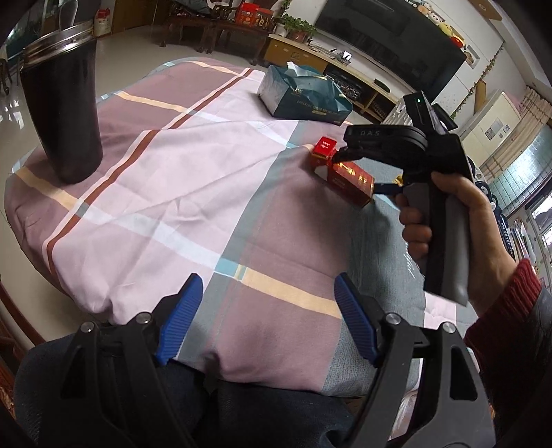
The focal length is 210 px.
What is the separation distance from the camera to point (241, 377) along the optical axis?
12.7cm

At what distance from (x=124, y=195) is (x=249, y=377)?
191mm

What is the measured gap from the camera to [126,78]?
115.2 centimetres

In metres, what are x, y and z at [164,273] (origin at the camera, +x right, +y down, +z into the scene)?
(-0.077, 0.039, 0.143)

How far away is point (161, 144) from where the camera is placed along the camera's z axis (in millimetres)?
207

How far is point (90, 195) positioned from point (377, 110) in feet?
8.235

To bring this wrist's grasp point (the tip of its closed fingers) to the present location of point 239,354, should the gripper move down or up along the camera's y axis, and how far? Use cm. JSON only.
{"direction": "down", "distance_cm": 6.4}

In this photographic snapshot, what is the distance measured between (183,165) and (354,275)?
21.7 centimetres

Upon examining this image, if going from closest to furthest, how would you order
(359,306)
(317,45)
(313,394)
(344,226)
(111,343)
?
(111,343) → (359,306) → (313,394) → (344,226) → (317,45)

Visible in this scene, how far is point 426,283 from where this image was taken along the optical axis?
14.0 centimetres

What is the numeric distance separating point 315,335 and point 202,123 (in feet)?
0.925

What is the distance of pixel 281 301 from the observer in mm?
168

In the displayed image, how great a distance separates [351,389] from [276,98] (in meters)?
0.398

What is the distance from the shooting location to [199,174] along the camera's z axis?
0.210m

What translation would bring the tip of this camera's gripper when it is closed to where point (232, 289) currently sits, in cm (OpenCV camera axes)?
(-2.7, 1.9, 2.9)

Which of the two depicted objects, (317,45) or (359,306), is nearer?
(359,306)

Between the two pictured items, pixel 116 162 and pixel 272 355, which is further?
pixel 116 162

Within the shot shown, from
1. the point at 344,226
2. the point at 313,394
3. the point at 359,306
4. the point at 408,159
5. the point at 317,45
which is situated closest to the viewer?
the point at 359,306

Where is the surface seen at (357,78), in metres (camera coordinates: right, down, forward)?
(0.940, -1.485, 1.691)

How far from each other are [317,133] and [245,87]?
0.566 ft

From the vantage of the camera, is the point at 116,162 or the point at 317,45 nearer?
the point at 116,162

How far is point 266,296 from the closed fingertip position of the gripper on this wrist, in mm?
45

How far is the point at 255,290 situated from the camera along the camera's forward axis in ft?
0.545

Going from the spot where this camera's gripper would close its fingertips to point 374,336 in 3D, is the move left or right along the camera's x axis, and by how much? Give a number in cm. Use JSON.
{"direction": "right", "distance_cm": 4.3}

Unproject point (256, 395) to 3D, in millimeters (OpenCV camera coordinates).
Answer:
(-9, 136, 125)

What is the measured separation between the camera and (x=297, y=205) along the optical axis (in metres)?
0.231

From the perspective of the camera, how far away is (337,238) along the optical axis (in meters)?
0.228
